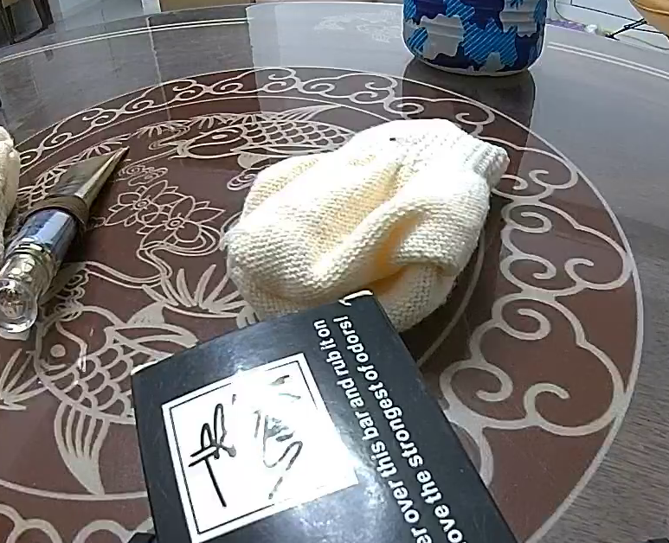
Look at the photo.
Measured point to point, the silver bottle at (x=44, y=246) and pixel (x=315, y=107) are 165 mm apart.
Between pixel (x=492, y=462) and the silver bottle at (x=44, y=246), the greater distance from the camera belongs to the silver bottle at (x=44, y=246).
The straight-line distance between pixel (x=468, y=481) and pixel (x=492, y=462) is 42 mm.
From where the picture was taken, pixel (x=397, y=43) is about 375 mm away.
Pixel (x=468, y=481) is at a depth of 89 mm.
